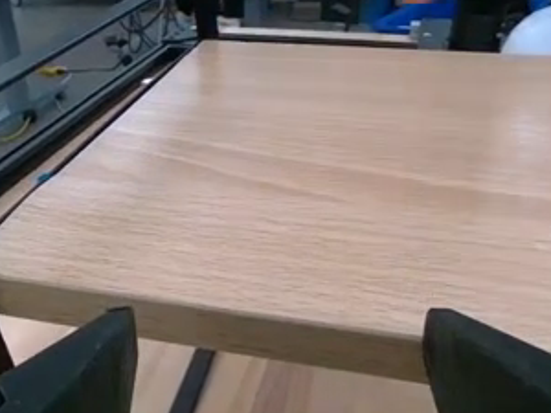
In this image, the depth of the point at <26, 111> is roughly 114.9 in.
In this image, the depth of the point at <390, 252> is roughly 5.7 in.
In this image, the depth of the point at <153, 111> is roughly 8.7 in.
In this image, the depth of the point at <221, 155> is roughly 7.5 in.
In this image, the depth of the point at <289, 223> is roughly 6.1 in.
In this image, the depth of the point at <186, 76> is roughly 10.0 in.
